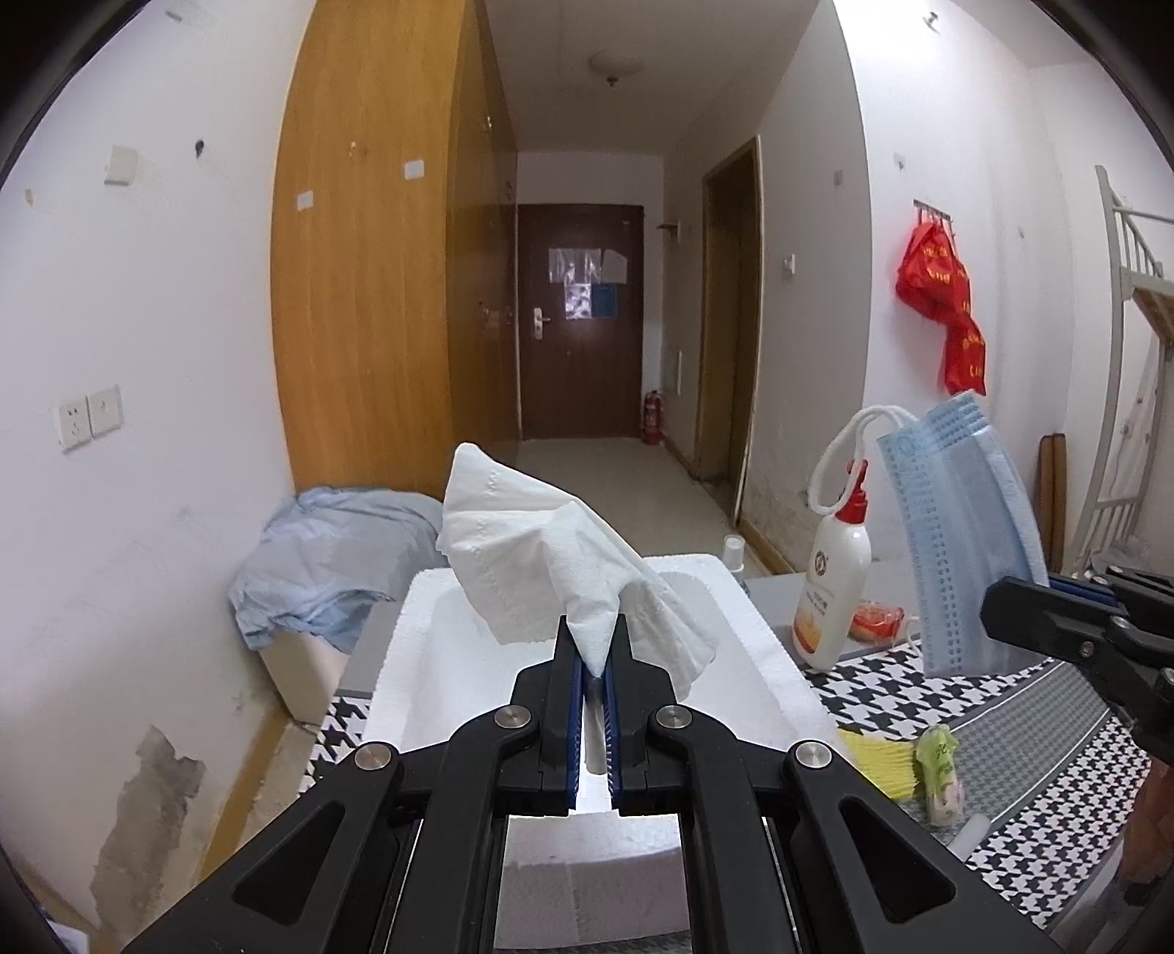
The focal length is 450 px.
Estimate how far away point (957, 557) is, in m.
0.102
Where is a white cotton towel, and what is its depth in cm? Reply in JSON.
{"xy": [532, 555], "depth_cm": 12.2}
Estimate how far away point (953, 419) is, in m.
0.099
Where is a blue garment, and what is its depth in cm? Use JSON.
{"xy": [336, 551], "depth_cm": 104.2}
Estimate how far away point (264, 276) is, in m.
0.963
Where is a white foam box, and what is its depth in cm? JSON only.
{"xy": [593, 875], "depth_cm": 10.5}
